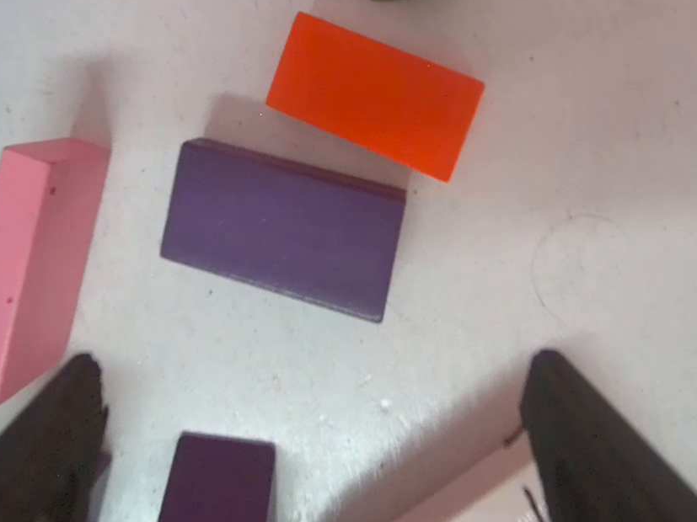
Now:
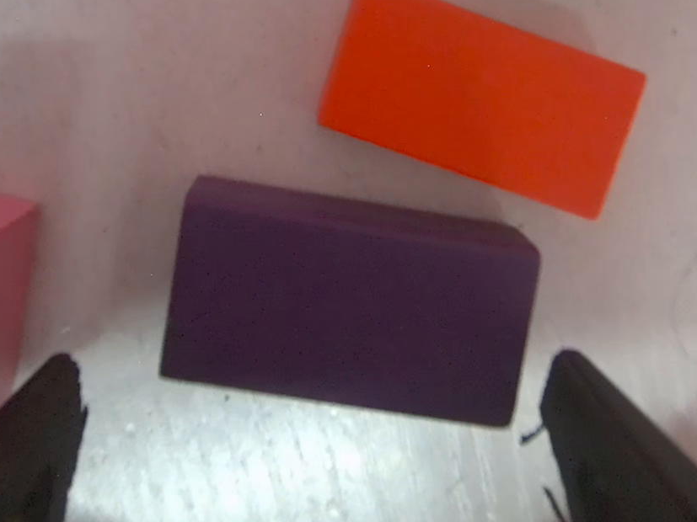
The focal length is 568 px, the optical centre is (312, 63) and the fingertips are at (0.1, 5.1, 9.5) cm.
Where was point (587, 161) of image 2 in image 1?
[443, 142]
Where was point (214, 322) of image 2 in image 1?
[195, 227]
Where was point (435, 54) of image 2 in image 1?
[340, 63]
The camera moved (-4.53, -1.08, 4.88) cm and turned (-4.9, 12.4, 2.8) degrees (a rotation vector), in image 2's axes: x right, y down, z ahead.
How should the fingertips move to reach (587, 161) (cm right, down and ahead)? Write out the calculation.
Match in image 1: (443, 142)
Lens distortion: small
Without the rotation = (443, 142) rotated by (4.9, -12.4, -2.8) degrees = (320, 88)
Shift in x = 320 - 587 = -267 px
Pixels from centre = 320 - 312 = 8 px
Depth = (focal length · move right - pixels from centre · move ahead) / shift = (568 · (-4.53) - 8 · 4.88) / (-267) = (-2573.04 - 39.04) / (-267) = -2612.08 / (-267) = 9.8 cm
Right of the camera = (x - centre x) · depth / focal length = (587 - 312) · 9.8 / 568 = 4.7 cm
Down from the camera = (y - centre y) · depth / focal length = (161 - 63) · 9.8 / 568 = 1.7 cm
From the fingertips = (right, down, depth) - fingertips = (4.7, 1.7, 9.8) - (0.1, 5.1, 9.5) = (4.6, -3.4, 0.3) cm
If I closed now, would that point be between the fingertips? no
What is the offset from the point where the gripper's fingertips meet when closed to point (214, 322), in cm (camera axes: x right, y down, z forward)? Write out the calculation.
Match in image 1: (195, 227)
Lens distortion: small
Without the rotation = (195, 227) rotated by (4.9, -12.4, -2.8) degrees = (71, 194)
Shift in x = 71 - 214 = -143 px
Pixels from centre = 71 - 312 = -241 px
Depth = (focal length · move right - pixels from centre · move ahead) / shift = (568 · (-4.53) - (-241) · 4.88) / (-143) = (-2573.04 - (-1176.08)) / (-143) = -1396.96 / (-143) = 9.8 cm
Right of the camera ≈ -1.7 cm
Down from the camera ≈ 4.1 cm
From the fingertips = (right, down, depth) - fingertips = (-1.7, 4.1, 9.8) - (0.1, 5.1, 9.5) = (-1.8, -1.0, 0.3) cm
If I closed now, would that point be between the fingertips? maybe
